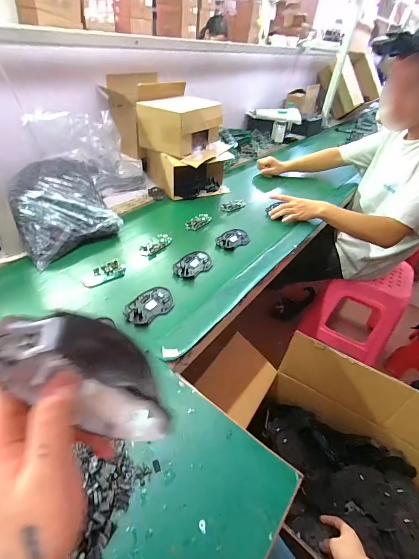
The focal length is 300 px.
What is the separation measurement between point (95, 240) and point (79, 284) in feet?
0.585

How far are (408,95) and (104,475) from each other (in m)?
1.172

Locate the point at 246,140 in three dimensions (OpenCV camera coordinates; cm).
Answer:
(17.0, -63.9, 136.0)

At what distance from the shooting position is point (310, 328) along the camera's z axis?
1.490 metres

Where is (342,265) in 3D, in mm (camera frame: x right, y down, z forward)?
(523, -55, 1157)

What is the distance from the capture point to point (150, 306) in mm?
607

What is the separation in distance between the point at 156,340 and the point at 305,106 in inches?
75.92

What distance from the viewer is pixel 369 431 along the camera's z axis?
82.1 cm

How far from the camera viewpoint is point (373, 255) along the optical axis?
1068mm

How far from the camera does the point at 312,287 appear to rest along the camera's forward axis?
1.433 m

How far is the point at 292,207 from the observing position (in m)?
0.922

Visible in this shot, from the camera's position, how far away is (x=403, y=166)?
3.119 ft

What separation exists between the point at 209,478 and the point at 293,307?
123.8 centimetres

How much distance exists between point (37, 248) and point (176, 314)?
0.364 meters

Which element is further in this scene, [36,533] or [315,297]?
[315,297]

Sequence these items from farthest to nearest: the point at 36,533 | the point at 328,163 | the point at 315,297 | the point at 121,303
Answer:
the point at 315,297 > the point at 328,163 > the point at 121,303 > the point at 36,533

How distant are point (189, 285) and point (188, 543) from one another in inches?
17.69

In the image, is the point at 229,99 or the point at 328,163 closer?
the point at 328,163

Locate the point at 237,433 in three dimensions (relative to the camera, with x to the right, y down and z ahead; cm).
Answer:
(4.2, 22.9, 44.0)

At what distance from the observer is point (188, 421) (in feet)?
1.449

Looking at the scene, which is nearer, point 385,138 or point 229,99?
point 385,138

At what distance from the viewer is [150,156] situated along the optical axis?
3.493 feet

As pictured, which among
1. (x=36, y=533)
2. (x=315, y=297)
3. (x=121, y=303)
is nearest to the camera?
(x=36, y=533)
